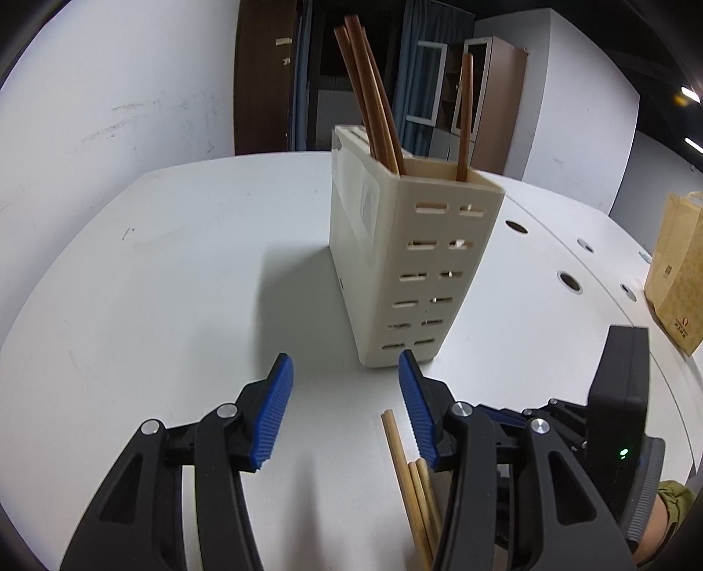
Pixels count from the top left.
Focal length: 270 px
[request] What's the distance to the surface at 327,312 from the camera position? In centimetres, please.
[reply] Approximately 27.7 centimetres.
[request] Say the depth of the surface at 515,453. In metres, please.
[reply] The camera is 0.061 metres from the surface at 515,453.
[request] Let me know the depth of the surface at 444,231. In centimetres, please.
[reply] Roughly 14.2 centimetres from the viewpoint.
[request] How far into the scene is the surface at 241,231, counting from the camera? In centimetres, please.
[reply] Its depth is about 38.6 centimetres.
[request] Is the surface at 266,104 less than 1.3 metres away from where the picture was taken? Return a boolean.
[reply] False
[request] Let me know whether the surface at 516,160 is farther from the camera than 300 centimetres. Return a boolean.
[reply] False
